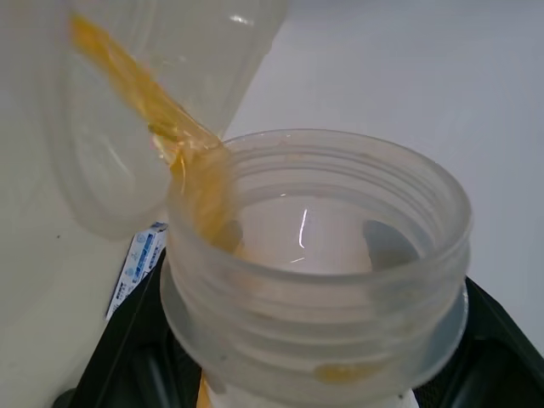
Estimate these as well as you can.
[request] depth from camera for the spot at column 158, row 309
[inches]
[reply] Approximately 2.7 inches.
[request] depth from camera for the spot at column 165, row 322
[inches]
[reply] Approximately 2.6 inches.
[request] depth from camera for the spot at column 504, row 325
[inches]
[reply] Approximately 2.6 inches.
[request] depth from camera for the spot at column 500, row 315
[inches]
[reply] Approximately 2.7 inches.
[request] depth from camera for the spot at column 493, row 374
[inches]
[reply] Approximately 2.5 inches.
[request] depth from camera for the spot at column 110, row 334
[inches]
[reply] Approximately 2.5 inches.
